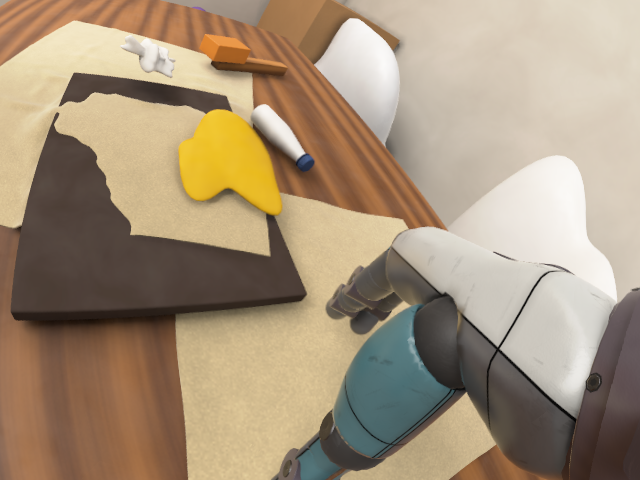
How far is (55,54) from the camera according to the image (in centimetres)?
34.4

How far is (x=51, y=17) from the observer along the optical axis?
0.41m

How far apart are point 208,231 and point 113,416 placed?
0.556 feet

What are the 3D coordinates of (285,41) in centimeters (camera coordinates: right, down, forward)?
(-12.3, -71.0, 101.5)

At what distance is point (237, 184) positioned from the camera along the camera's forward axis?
31.4 centimetres

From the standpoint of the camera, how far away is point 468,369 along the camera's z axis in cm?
7.5

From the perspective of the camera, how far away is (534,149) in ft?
3.30

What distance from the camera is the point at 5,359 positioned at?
13.3 cm

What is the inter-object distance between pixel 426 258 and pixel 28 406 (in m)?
0.24

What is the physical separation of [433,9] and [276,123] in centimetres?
146.3

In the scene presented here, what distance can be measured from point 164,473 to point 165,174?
0.839 feet

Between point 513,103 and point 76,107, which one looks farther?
point 513,103

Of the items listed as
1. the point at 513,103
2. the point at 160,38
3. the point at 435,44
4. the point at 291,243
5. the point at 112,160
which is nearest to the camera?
the point at 112,160

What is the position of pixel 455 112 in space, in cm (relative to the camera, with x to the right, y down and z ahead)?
(59.4, -55.9, 127.2)

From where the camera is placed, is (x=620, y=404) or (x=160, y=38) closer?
(x=620, y=404)

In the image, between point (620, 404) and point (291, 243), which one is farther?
point (291, 243)

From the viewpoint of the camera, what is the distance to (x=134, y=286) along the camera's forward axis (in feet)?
0.67

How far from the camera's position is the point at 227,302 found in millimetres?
240

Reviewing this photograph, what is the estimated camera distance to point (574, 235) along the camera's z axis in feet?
2.46

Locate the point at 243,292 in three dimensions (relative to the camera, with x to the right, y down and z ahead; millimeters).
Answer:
(-61, 42, 252)

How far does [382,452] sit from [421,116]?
1543mm

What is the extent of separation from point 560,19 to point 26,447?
1667mm

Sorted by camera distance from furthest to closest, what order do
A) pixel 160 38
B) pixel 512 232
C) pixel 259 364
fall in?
pixel 512 232, pixel 160 38, pixel 259 364
